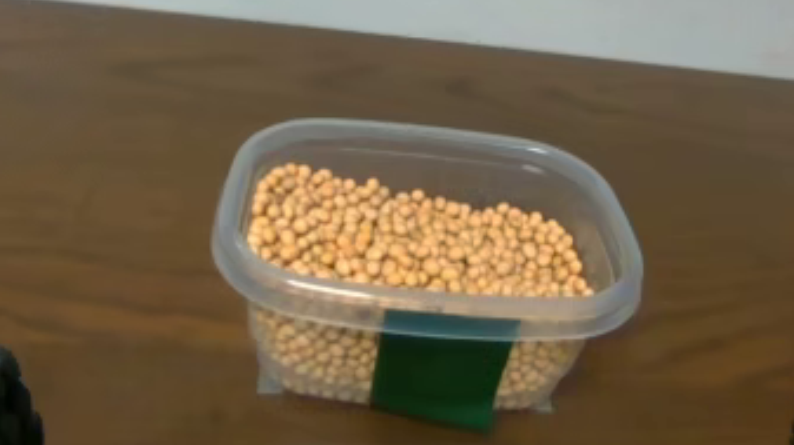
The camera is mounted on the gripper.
Should the robot move its gripper left or right to get away from the green label?
A: left B: right
A
would the gripper's fingertips end up short of the green label after going 9.9 inches forward?
A: No B: Yes
A
